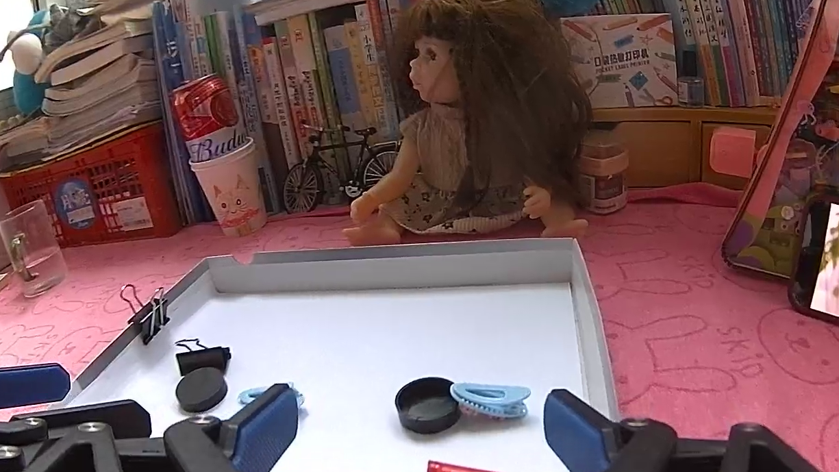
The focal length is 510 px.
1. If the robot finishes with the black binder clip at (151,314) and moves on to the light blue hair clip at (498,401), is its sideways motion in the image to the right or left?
Right
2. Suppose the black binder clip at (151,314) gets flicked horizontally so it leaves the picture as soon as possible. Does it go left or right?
Left
